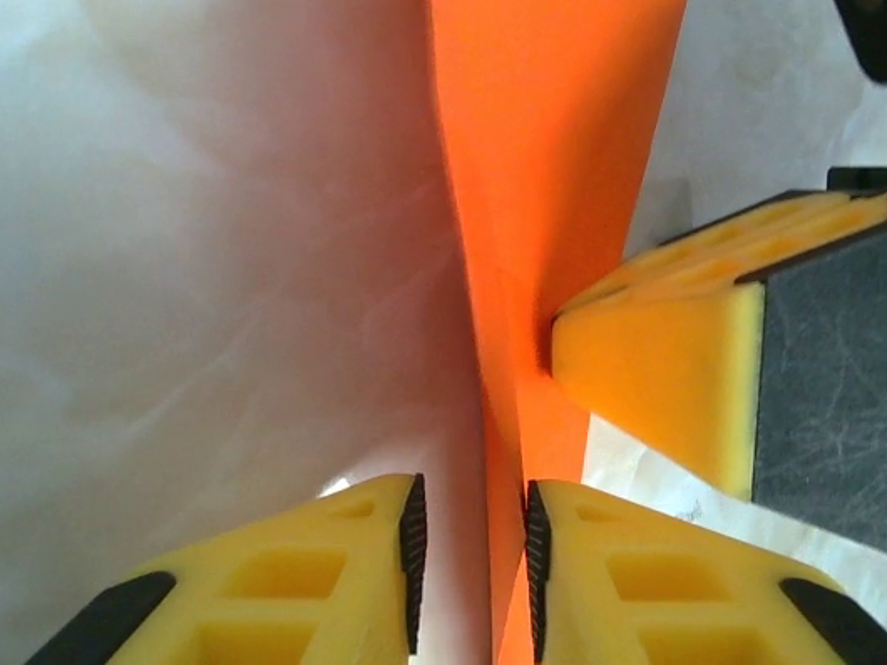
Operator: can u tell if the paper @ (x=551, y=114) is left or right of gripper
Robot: Right
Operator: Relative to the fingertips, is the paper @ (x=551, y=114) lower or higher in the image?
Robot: Higher
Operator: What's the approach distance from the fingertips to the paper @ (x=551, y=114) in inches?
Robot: 2.4 inches
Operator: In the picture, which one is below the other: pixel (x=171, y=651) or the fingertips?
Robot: Pixel (x=171, y=651)
